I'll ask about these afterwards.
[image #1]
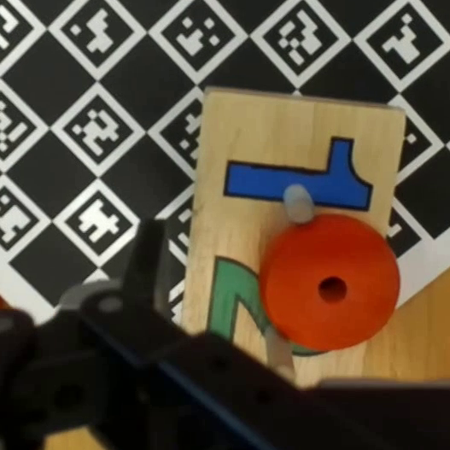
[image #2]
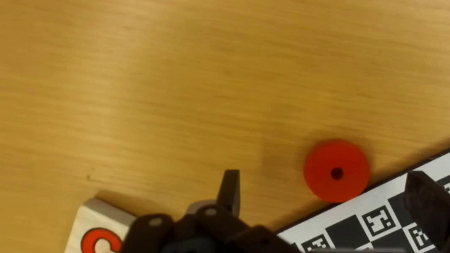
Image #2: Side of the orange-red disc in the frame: right.
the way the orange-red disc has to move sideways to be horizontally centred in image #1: left.
